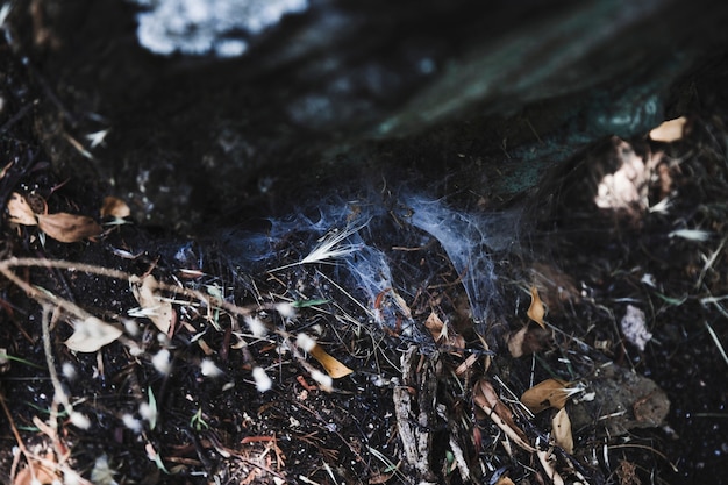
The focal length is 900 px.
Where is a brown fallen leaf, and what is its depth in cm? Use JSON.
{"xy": [499, 413], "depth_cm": 55.4}
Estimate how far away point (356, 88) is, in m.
0.410
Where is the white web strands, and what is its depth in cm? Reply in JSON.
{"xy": [372, 249], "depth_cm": 55.3}
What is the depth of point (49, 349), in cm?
49.0
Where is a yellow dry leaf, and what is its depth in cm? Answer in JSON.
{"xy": [68, 227], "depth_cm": 49.4}
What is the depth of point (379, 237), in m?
0.559
